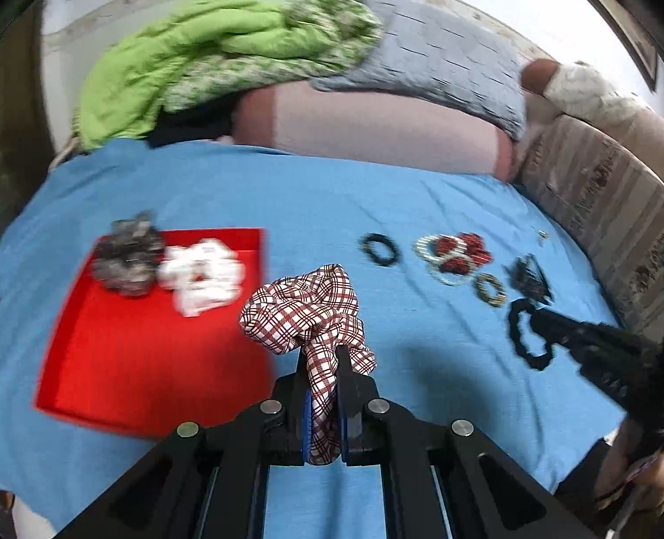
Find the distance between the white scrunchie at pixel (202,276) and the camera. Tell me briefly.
Looking through the camera, the white scrunchie at pixel (202,276) is about 25.8 cm away.

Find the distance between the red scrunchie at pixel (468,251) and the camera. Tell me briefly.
Looking through the camera, the red scrunchie at pixel (468,251) is about 37.0 cm away.

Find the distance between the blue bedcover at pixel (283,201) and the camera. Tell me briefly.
Looking through the camera, the blue bedcover at pixel (283,201) is about 42.2 cm away.

